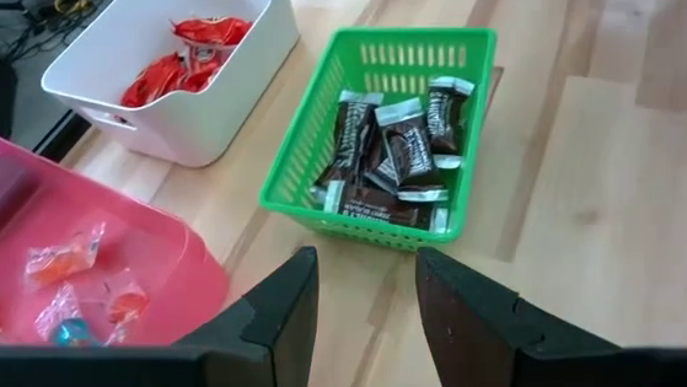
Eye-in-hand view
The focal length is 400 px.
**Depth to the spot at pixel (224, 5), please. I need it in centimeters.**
Around 40.7 cm.

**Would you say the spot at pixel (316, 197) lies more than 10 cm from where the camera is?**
Yep

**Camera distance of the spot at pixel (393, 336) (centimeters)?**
Roughly 22.7 cm.

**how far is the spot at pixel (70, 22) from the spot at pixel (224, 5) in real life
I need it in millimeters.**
It comes to 2824 mm.

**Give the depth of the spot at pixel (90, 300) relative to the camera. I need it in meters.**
It's roughly 0.277 m from the lens.

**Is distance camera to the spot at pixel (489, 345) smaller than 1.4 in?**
Nope

